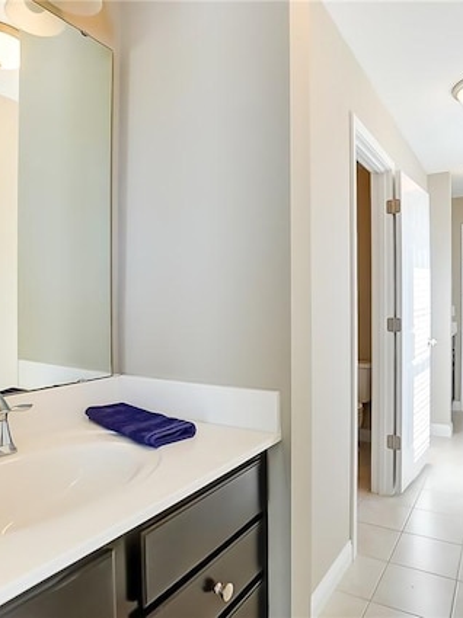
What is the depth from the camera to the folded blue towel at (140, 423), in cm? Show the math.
Edges: (85, 409), (189, 438)
Actual size across the line of sight ≈ 31.6 cm
Apparent size = √((189 - 85)² + (438 - 409)²) = 108 px
Focal length ≈ 440 px
Distance from the camera = focal length × actual size / apparent size = 440 × 31.6 / 108 = 128.7 cm
